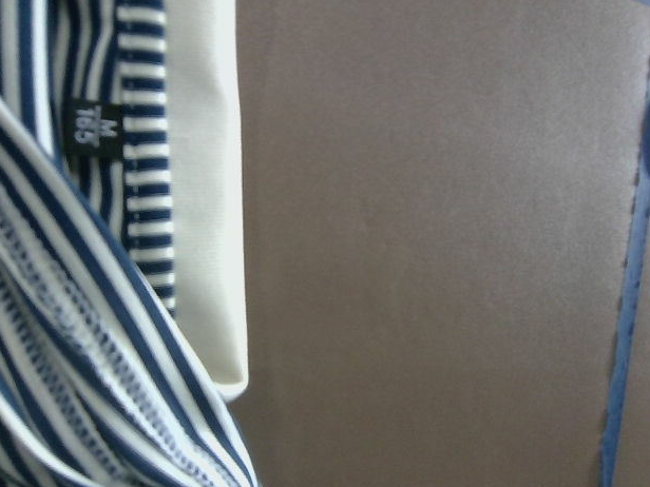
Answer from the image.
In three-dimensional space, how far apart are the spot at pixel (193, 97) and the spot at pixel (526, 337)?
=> Approx. 6.7 inches.
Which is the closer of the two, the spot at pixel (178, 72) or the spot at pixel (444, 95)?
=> The spot at pixel (178, 72).
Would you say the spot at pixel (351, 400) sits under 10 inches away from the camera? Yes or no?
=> Yes.
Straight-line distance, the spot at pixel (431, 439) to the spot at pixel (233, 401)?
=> Approx. 3.4 inches.
